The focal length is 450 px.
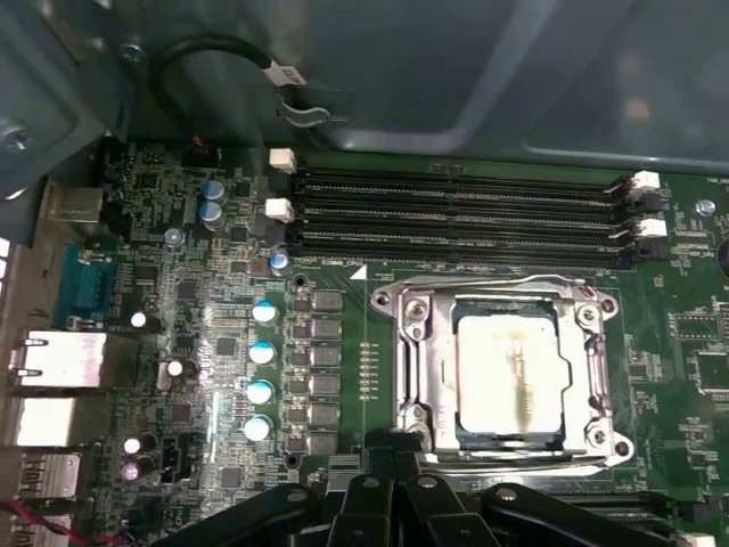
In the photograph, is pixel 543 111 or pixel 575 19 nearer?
pixel 575 19

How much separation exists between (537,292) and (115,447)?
0.171 meters

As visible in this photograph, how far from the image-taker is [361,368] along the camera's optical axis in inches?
6.87

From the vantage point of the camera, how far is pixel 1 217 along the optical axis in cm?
13.2

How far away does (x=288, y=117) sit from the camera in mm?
174

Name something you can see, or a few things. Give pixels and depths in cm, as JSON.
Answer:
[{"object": "motherboard", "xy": [343, 343], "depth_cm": 17.6}, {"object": "cpu", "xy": [509, 374], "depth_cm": 17.1}]

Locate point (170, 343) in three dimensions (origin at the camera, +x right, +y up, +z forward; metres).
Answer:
(-0.074, -0.024, 0.170)

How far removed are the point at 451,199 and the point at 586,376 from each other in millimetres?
89

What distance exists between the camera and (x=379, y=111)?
175 mm

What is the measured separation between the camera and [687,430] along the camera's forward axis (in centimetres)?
18.2

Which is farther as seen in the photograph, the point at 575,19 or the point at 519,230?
the point at 519,230

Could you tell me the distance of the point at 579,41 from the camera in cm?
13.3

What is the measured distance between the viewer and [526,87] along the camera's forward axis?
15.4 cm

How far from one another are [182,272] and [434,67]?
12.0 cm

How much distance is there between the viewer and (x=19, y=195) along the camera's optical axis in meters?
0.138

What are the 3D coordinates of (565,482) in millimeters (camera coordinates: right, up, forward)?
(77, -78, 171)

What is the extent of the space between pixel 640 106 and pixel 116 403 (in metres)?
0.220

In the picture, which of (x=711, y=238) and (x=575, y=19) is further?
(x=711, y=238)
